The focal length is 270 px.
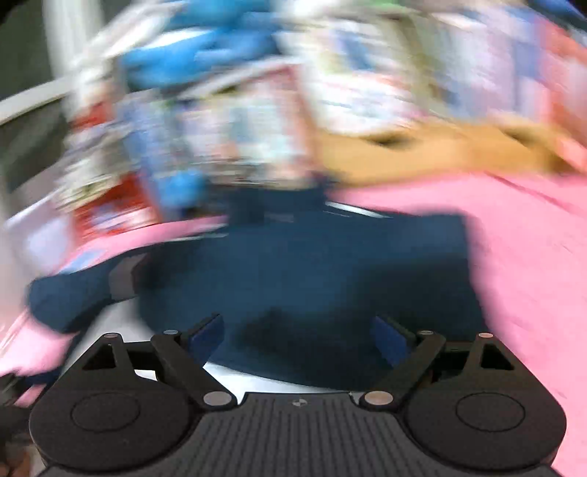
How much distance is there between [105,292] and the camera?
31.8cm

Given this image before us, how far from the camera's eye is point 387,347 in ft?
0.376

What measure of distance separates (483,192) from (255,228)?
1.113 ft

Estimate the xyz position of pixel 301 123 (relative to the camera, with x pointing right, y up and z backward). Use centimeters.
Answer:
(0.2, 20.3, -40.6)

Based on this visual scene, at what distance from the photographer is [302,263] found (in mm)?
276

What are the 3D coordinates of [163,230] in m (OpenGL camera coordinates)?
(-0.263, 0.041, -0.487)

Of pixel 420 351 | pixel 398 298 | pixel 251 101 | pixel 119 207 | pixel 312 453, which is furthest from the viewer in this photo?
pixel 119 207

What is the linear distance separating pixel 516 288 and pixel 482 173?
0.765 ft

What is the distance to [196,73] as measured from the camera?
0.394 metres

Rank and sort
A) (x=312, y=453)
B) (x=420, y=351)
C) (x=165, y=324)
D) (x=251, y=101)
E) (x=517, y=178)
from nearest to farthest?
(x=312, y=453) < (x=420, y=351) < (x=165, y=324) < (x=517, y=178) < (x=251, y=101)

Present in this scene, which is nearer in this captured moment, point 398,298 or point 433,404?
point 433,404

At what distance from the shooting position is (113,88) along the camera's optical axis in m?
0.386

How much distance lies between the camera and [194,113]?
43.4cm

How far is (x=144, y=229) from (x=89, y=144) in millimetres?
227

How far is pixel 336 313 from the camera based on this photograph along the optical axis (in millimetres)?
220

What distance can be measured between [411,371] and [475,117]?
0.430 meters

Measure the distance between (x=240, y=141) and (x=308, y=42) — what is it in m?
0.218

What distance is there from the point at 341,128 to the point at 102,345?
1.303ft

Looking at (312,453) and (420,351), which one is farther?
(420,351)

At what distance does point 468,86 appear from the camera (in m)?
0.302

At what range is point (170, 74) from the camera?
1.262ft

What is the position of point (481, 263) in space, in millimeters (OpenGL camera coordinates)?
(188, -11, -242)

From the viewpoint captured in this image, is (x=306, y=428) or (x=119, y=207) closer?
(x=306, y=428)
